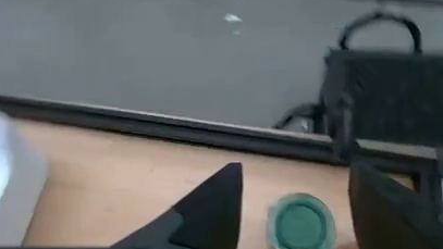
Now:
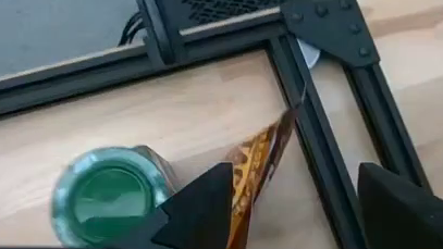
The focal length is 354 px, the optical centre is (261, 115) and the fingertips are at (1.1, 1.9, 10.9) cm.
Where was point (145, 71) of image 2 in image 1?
[326, 158]
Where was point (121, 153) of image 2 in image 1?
[315, 200]
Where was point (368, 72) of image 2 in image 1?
out of view
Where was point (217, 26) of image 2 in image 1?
[385, 149]
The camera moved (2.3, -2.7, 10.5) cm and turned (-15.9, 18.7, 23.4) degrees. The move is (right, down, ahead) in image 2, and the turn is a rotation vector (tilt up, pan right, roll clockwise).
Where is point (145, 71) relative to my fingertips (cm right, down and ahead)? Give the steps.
Match in image 1: (326, 158)
Lens distortion: small
With the camera's turn undone = (326, 158) rotated by (15.9, -18.7, -23.4) degrees = (203, 55)
Disparity in x = 203 - 145 = 58 px
Pixels from centre = 203 - 261 = -58 px
Depth = (focal length × move right - pixels from centre × move ahead) / disparity = (354 × 2.3 - (-58) × 10.5) / 58 = (814.2 - (-609)) / 58 = 1423.2 / 58 = 24.5 cm
Right of the camera = (x - centre x) × depth / focal length = (145 - 261) × 24.5 / 354 = -8.0 cm
Down from the camera = (y - centre y) × depth / focal length = (71 - 115) × 24.5 / 354 = -3.0 cm
Offset = (right, down, depth) - fingertips = (-8.0, -3.0, 24.5) - (1.1, 1.9, 10.9) = (-9.1, -4.9, 13.6) cm
Between the fingers? no
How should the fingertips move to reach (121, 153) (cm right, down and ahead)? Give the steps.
Match in image 1: (315, 200)
Lens distortion: small
With the camera's turn undone = (315, 200) rotated by (15.9, -18.7, -23.4) degrees = (210, 98)
Disparity in x = 210 - 121 = 89 px
Pixels from centre = 210 - 261 = -51 px
Depth = (focal length × move right - pixels from centre × move ahead) / disparity = (354 × 2.3 - (-51) × 10.5) / 89 = (814.2 - (-535.5)) / 89 = 1349.7 / 89 = 15.2 cm
Right of the camera = (x - centre x) × depth / focal length = (121 - 261) × 15.2 / 354 = -6.0 cm
Down from the camera = (y - centre y) × depth / focal length = (153 - 115) × 15.2 / 354 = 1.6 cm
Offset = (right, down, depth) - fingertips = (-6.0, 1.6, 15.2) - (1.1, 1.9, 10.9) = (-7.1, -0.3, 4.3) cm
Between the fingers? no
